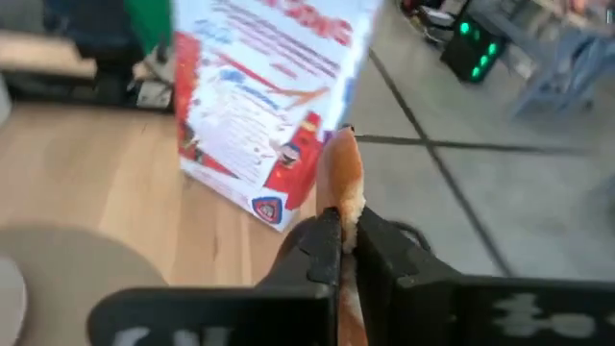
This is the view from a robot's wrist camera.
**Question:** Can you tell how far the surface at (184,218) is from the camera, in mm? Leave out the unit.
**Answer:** 425

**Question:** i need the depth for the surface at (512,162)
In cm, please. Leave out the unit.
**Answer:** 220.3

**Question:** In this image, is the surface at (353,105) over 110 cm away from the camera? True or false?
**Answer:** true

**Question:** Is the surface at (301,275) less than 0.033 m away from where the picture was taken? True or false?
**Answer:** false

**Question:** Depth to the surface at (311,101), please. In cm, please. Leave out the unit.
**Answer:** 31.0

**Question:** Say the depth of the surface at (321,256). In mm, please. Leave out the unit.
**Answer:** 69

